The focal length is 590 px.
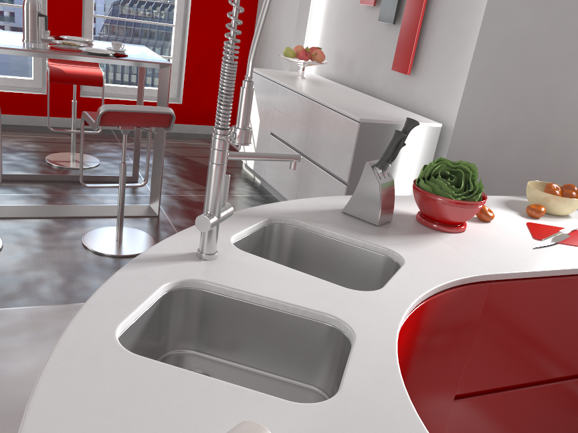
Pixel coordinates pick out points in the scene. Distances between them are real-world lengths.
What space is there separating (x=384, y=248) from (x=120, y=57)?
2.45 metres

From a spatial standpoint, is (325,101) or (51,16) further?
(51,16)

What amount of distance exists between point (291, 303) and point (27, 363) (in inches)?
59.7

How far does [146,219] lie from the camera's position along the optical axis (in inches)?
152

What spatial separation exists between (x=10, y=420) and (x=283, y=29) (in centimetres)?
435

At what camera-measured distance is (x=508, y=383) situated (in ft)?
5.94

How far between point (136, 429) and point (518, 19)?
291 cm

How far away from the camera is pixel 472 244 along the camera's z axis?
1774 mm

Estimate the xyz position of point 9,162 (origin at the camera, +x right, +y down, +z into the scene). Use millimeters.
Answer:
(-2133, -411, 4469)

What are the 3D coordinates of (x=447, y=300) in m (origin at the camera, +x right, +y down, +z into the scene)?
(0.40, 0.21, 1.52)

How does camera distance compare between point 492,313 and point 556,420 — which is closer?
point 492,313

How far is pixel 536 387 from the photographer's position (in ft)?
6.17

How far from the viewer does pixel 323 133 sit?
389 cm

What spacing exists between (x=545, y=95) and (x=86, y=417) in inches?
107

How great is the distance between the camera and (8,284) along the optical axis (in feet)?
9.24

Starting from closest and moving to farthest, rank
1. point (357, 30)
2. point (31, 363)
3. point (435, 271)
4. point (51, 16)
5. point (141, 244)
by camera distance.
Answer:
point (435, 271)
point (31, 363)
point (141, 244)
point (357, 30)
point (51, 16)

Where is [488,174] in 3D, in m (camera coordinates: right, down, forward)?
(1.07, -0.22, 3.23)

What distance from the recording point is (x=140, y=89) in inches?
167

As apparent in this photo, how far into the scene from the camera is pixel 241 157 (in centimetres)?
134

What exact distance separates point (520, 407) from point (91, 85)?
370 centimetres

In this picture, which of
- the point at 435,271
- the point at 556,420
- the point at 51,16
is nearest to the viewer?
the point at 435,271

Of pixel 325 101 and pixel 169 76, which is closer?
pixel 169 76

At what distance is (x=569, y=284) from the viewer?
1.74 meters
